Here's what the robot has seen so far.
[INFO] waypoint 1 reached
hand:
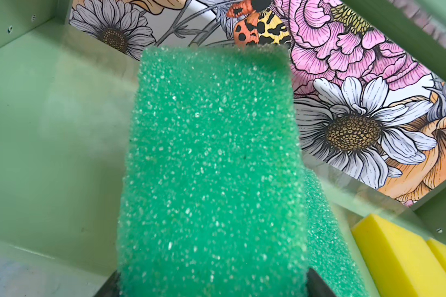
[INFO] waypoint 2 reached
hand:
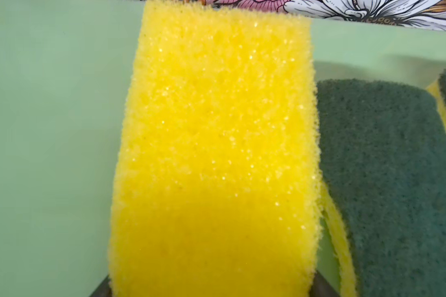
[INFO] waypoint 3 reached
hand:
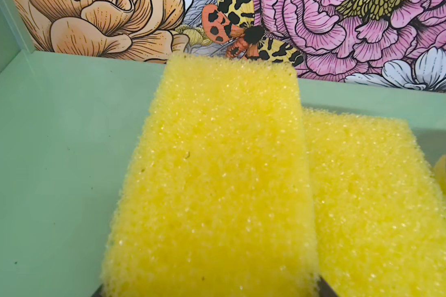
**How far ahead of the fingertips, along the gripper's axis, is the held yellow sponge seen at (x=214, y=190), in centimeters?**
about 1.7cm

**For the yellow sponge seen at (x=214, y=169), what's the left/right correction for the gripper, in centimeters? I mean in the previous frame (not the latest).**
0.1cm right

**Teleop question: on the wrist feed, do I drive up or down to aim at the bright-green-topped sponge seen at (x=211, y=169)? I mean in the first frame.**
up

